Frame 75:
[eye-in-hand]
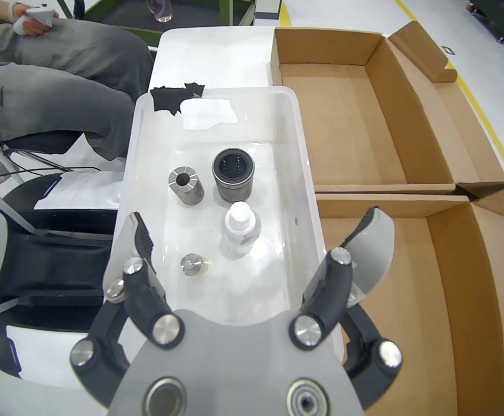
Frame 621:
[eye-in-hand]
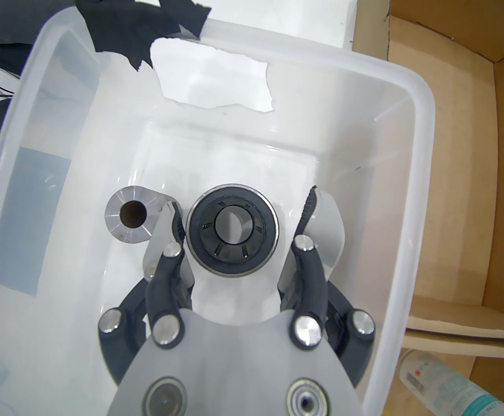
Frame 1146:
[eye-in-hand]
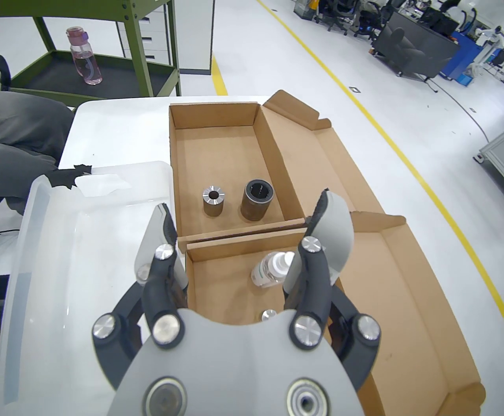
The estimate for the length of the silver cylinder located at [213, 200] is 0.06 metres.
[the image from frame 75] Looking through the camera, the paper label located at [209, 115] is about 0.26 metres away.
